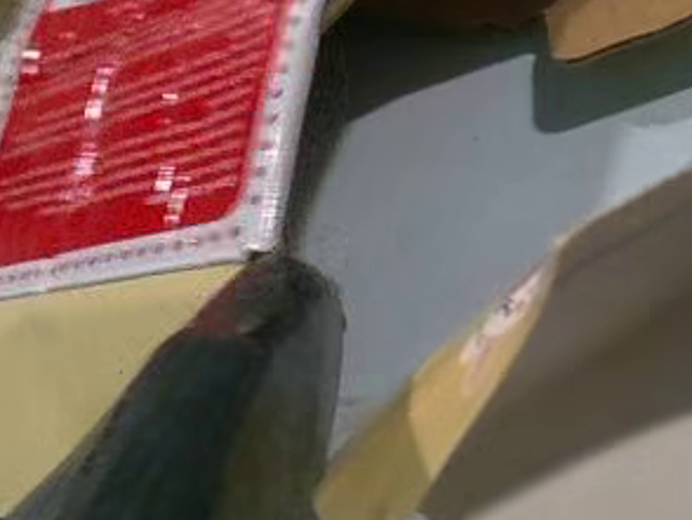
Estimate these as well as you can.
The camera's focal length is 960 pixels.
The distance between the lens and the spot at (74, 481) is 3 inches.
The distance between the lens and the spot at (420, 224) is 6 inches.
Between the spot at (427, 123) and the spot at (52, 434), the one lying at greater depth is the spot at (427, 123).
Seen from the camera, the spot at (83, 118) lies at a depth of 6 inches.
